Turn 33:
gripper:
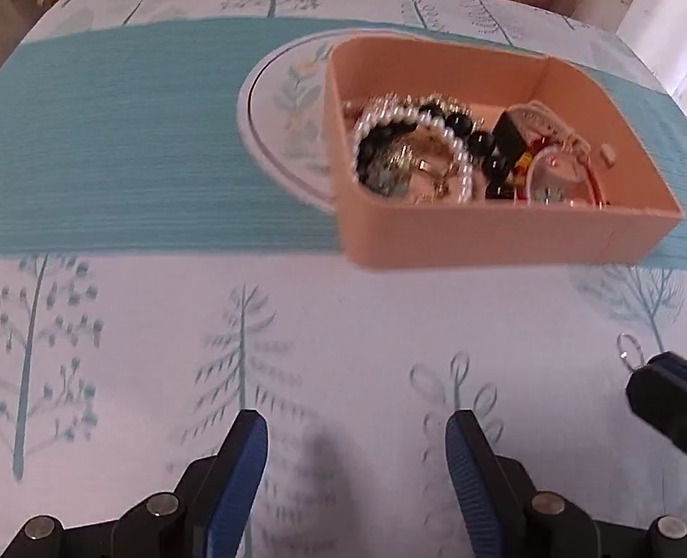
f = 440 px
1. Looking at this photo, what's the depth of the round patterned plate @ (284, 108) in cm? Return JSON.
{"value_cm": 26.6}
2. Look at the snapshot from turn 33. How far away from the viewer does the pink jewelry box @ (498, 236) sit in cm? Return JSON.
{"value_cm": 19.6}
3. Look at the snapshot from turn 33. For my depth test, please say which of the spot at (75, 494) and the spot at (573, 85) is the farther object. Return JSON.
{"value": "spot at (573, 85)"}
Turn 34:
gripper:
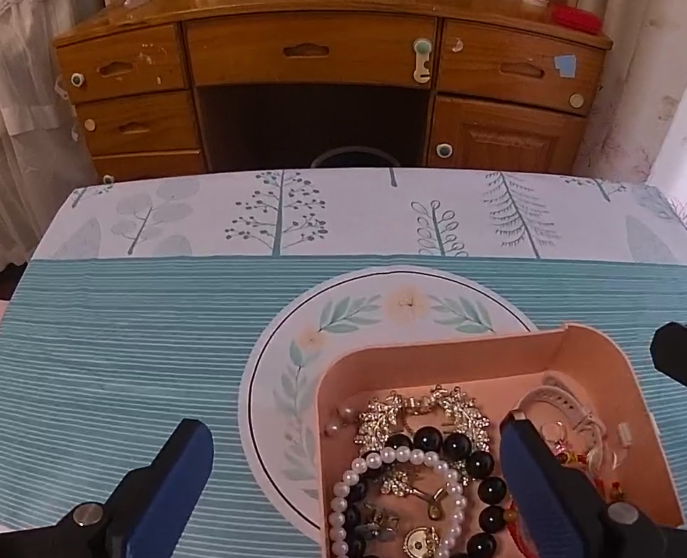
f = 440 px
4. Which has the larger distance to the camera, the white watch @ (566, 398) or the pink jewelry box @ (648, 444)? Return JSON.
{"value": "white watch"}
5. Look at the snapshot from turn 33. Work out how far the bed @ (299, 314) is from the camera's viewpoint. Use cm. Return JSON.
{"value_cm": 19.6}
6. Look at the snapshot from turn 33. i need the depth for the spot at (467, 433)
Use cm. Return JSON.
{"value_cm": 10.1}
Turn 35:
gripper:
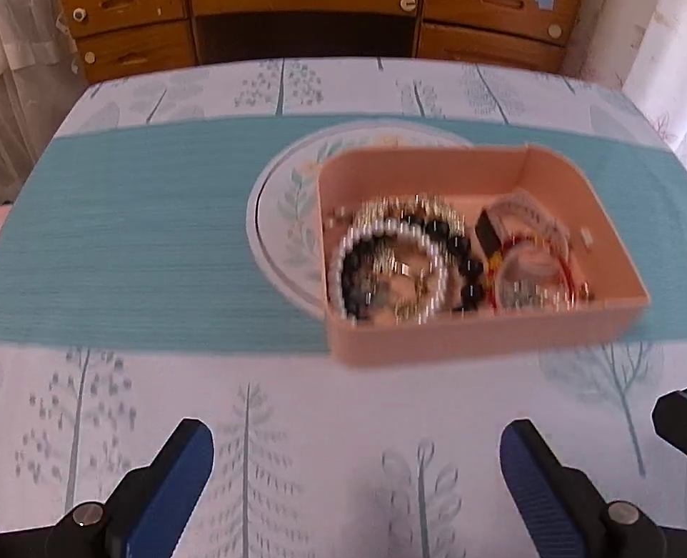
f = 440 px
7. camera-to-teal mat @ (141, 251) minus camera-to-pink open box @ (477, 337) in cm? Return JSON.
{"value_cm": 7.0}
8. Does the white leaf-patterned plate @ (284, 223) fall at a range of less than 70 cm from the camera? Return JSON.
{"value": true}
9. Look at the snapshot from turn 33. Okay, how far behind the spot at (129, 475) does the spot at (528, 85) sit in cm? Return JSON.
{"value_cm": 12.4}
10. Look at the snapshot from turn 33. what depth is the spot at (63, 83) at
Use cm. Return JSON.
{"value_cm": 27.0}
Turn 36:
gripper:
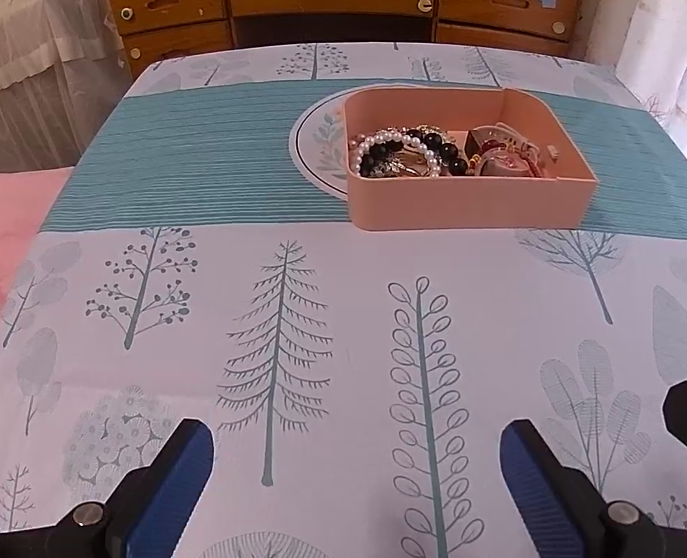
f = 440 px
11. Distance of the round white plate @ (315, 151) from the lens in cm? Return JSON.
{"value_cm": 39.9}
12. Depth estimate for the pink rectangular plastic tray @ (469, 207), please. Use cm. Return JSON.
{"value_cm": 31.3}
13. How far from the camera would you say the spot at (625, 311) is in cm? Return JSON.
{"value_cm": 27.8}
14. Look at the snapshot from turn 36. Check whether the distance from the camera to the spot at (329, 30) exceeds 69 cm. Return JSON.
{"value": true}
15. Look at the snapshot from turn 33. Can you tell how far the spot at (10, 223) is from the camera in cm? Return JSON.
{"value_cm": 20.3}
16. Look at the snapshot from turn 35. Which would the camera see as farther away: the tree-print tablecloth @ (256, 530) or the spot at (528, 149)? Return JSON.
{"value": "spot at (528, 149)"}
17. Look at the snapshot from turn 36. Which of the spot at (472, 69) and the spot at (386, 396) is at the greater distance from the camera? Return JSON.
{"value": "spot at (472, 69)"}
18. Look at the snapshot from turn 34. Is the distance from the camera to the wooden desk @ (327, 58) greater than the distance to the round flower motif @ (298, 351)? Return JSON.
{"value": true}
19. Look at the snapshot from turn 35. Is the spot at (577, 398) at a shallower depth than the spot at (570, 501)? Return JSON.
{"value": false}
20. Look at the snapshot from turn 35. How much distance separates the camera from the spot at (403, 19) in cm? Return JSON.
{"value_cm": 86.6}
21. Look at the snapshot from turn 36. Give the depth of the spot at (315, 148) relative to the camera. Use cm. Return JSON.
{"value_cm": 40.1}
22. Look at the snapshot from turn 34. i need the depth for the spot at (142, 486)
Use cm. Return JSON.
{"value_cm": 8.1}
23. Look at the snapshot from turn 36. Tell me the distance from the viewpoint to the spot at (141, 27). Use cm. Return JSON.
{"value_cm": 101.0}
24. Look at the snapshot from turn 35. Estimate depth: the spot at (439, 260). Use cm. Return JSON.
{"value_cm": 26.7}
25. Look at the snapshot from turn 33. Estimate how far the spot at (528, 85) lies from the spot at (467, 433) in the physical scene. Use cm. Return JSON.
{"value_cm": 26.9}
